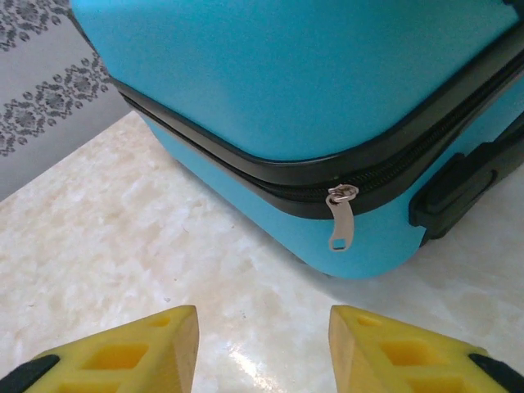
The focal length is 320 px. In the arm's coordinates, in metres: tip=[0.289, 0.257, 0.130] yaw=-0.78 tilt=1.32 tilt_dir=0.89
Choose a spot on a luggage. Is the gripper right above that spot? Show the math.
Luggage: pixel (354, 123)
Spot straight below the gripper: below the picture
Offset right in the picture ≈ 0.042 m
Offset up in the picture ≈ 0.061 m
Picture right, in the arm's axes = (cos(yaw), sin(yaw)) = (cos(-0.78), sin(-0.78)) = (0.711, -0.703)
Picture up, in the arm's axes = (-sin(yaw), cos(yaw)) = (0.703, 0.711)
Move = offset right · picture right + offset up · picture up = 0.042 · (0.711, -0.703) + 0.061 · (0.703, 0.711) = (0.073, 0.014) m
Target = tip + move = (0.289, 0.257) + (0.073, 0.014) = (0.362, 0.271) m
Distance to move = √(0.073² + 0.014²) = 0.074 m
Lined up (within 0.02 m)? 0.074 ≥ 0.02, so no
